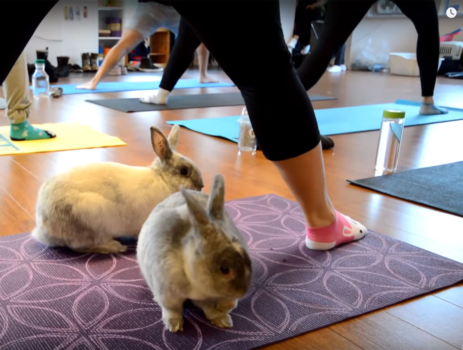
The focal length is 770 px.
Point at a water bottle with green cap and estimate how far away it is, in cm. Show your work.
Pixel: (389, 141)
Edge pixels: (383, 173), (395, 109)
Size in the image = √((395 − 383)² + (173 − 109)²) = 65 px
Actual size ≈ 27.3 cm
Distance = focal length × actual size / size in the image = 770 × 27.3 / 65 = 323.4 cm
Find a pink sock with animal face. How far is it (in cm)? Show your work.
Pixel: (334, 233)
Edge pixels: (305, 242), (364, 226)
Size in the image = √((364 − 305)² + (242 − 226)²) = 61 px
Actual size ≈ 20.9 cm
Distance = focal length × actual size / size in the image = 770 × 20.9 / 61 = 263.8 cm
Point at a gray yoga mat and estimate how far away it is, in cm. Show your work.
Pixel: (180, 102)
Edge pixels: (85, 100), (334, 98)
Size in the image = √((334 − 85)² + (100 − 98)²) = 249 px
Actual size ≈ 142.9 cm
Distance = focal length × actual size / size in the image = 770 × 142.9 / 249 = 441.9 cm
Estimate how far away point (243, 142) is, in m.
3.41
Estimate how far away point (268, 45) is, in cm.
243.6
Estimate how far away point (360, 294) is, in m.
2.49
